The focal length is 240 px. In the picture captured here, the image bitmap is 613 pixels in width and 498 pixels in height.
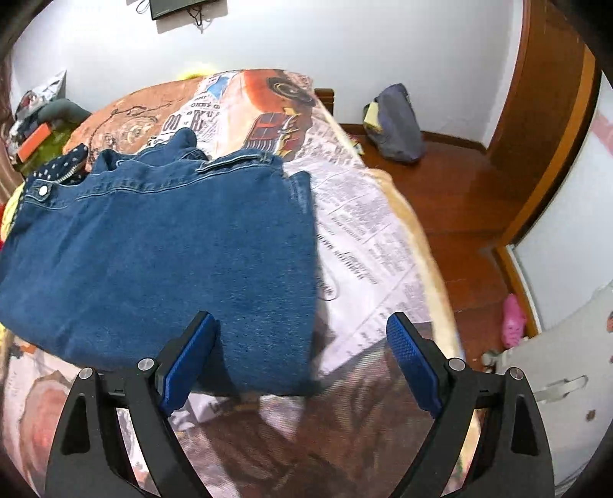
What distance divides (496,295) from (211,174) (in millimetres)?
1064

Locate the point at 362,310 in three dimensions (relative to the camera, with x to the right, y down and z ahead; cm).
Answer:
(4.7, 4.2, 16.6)

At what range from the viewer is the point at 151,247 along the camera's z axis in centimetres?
17.5

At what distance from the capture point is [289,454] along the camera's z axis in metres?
0.105

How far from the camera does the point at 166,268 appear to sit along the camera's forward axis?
159mm

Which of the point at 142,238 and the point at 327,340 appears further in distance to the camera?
the point at 142,238

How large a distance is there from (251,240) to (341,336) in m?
0.095

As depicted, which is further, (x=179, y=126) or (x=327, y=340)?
(x=179, y=126)

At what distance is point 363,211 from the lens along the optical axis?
0.786 ft

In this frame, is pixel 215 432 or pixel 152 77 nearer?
pixel 215 432

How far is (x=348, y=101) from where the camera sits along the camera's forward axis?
1221 millimetres

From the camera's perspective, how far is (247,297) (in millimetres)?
142

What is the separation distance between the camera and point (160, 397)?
0.057 metres

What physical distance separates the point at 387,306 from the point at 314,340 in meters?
0.065

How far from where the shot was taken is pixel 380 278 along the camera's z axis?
0.612ft

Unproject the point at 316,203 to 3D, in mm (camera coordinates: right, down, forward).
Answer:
(18, -52, 239)

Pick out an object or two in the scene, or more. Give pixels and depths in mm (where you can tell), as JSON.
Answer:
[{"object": "wooden door", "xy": [551, 115]}, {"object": "grey bag", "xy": [395, 123], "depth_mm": 1087}, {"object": "printed bedspread", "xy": [368, 230], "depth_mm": 221}, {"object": "folded blue denim garment", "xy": [161, 253], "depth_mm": 169}, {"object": "wooden floor", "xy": [459, 199], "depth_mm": 1036}]

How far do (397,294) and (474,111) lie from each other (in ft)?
6.268
